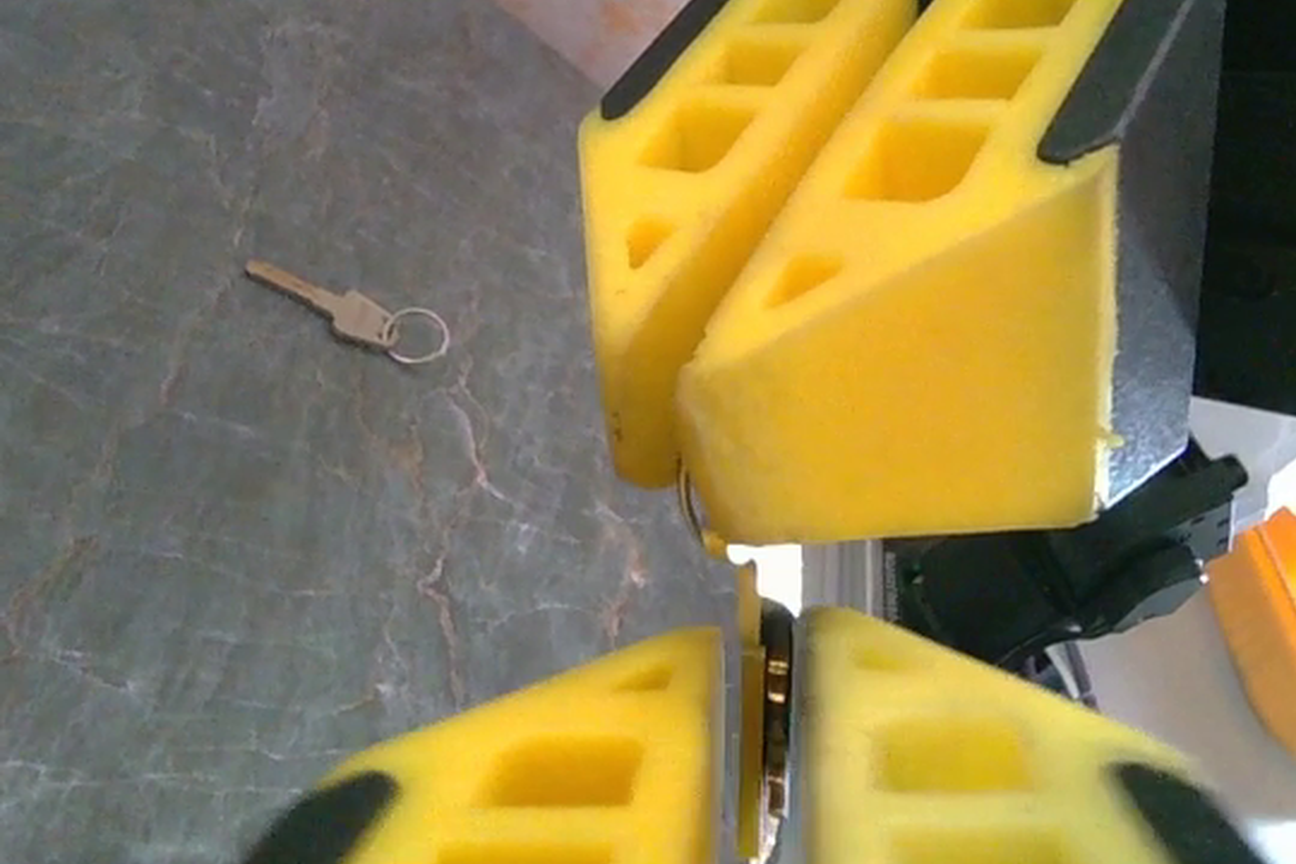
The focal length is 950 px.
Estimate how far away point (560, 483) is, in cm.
34.4
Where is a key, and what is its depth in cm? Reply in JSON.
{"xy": [361, 320], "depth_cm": 32.5}
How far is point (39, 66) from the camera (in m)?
0.306
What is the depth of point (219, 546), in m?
0.244
